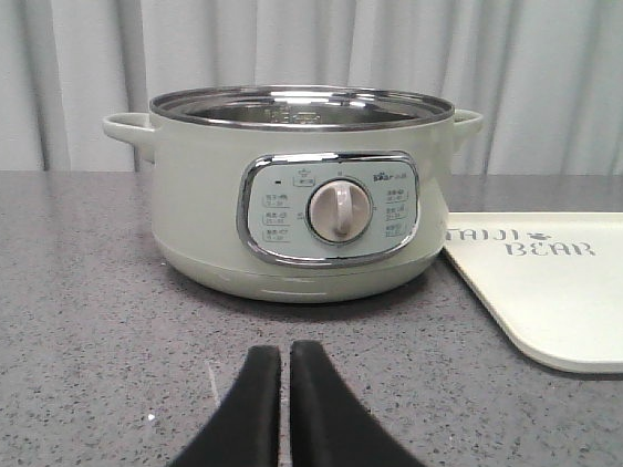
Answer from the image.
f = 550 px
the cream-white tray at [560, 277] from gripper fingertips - 394 mm
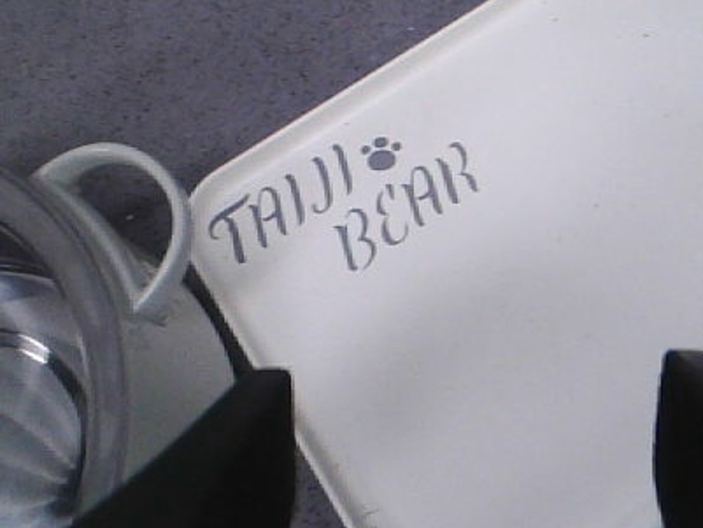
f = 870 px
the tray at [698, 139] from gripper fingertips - 346 mm
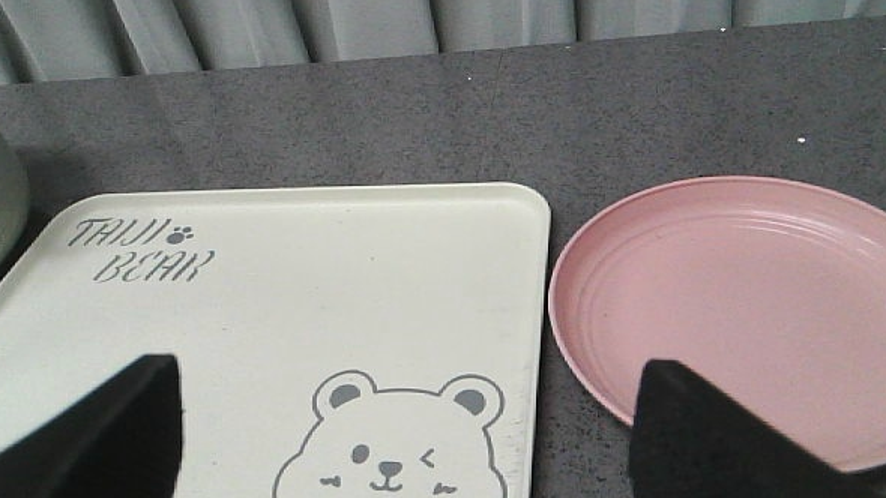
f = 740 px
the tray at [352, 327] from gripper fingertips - 330 mm
